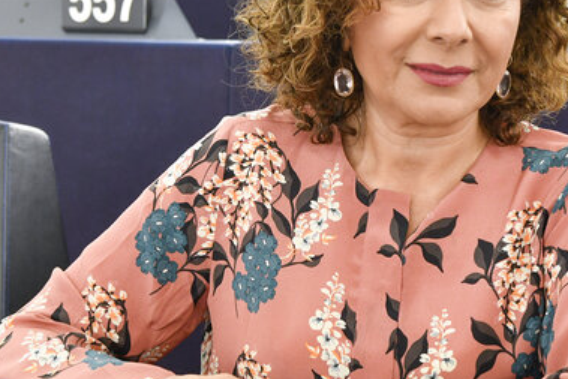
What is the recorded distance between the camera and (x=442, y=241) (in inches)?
51.4

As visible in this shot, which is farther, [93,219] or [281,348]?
[93,219]

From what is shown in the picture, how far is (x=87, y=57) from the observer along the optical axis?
2258 mm

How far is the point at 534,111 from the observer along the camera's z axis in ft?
4.61

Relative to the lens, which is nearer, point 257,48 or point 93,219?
point 257,48

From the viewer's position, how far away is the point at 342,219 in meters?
1.35

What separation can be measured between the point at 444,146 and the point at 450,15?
0.48ft

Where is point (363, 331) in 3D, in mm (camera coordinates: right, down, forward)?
(76, 135, 1303)

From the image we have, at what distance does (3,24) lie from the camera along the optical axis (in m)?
2.63

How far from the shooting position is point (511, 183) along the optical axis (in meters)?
1.33

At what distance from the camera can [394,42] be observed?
51.7 inches

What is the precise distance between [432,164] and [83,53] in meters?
1.04

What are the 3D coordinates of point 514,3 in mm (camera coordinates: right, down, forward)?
(223, -180, 1322)

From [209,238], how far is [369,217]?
18 cm

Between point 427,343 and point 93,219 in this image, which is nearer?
point 427,343

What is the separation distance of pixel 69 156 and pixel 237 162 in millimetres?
864

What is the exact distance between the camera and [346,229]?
1.34 meters

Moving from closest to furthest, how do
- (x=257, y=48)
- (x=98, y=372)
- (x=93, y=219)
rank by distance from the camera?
(x=98, y=372) < (x=257, y=48) < (x=93, y=219)

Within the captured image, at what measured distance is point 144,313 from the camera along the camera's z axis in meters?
1.41

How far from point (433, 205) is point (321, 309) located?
0.15 metres

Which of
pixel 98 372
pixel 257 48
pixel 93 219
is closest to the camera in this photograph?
pixel 98 372

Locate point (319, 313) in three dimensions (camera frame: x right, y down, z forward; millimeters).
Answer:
(35, 120, 1319)

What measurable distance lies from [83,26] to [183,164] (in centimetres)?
100
